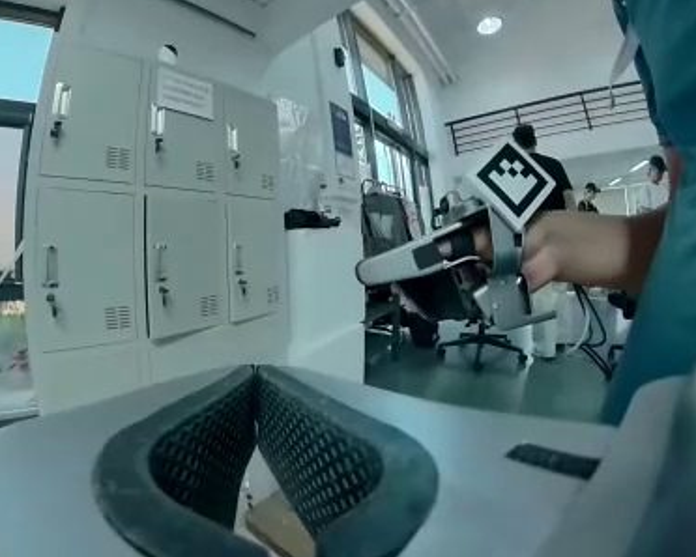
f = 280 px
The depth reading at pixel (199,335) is 84.6 cm.
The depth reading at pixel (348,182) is 259.3 cm.
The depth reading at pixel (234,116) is 91.6 cm.
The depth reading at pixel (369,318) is 205.3 cm.
